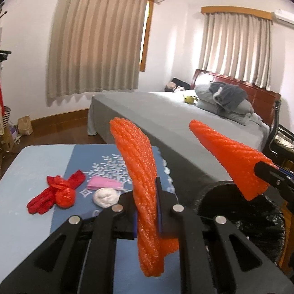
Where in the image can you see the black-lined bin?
(266, 217)

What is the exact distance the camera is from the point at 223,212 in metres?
0.373

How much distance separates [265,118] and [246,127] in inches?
37.80

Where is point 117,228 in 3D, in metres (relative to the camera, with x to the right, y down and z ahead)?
(-0.016, 0.044, 0.066)

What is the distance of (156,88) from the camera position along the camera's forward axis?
279.3 cm

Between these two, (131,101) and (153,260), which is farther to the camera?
(131,101)

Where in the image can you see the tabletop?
(6, 192)

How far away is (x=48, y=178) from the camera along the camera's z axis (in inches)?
12.51

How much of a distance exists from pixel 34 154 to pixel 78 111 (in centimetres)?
179.8

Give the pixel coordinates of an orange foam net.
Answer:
(144, 181)

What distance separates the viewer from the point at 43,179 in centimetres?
32.4

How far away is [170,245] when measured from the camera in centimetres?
8.0

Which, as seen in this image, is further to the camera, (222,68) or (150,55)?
(150,55)

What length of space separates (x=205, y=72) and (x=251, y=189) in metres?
2.907

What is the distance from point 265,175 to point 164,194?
12.1 cm

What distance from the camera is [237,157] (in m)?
0.142

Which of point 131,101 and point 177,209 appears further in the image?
point 131,101

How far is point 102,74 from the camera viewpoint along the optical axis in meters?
1.851

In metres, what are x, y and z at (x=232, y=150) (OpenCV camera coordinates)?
(0.104, 0.003, 0.147)

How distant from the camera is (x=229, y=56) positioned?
5.917 feet
